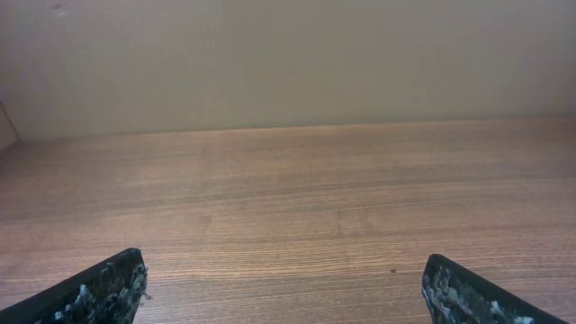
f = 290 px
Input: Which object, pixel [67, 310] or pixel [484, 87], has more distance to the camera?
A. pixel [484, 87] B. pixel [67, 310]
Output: A. pixel [484, 87]
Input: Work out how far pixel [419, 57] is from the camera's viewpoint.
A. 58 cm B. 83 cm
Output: A. 58 cm
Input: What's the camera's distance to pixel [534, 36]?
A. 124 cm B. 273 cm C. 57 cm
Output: C. 57 cm
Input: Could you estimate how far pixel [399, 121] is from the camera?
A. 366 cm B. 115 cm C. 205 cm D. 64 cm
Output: D. 64 cm
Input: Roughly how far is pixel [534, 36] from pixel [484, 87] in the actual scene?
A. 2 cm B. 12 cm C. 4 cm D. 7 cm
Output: B. 12 cm
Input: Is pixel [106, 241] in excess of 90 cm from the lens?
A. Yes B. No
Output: B. No
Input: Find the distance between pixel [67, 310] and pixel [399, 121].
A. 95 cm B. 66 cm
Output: B. 66 cm
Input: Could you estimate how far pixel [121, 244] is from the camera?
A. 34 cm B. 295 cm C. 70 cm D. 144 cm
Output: A. 34 cm
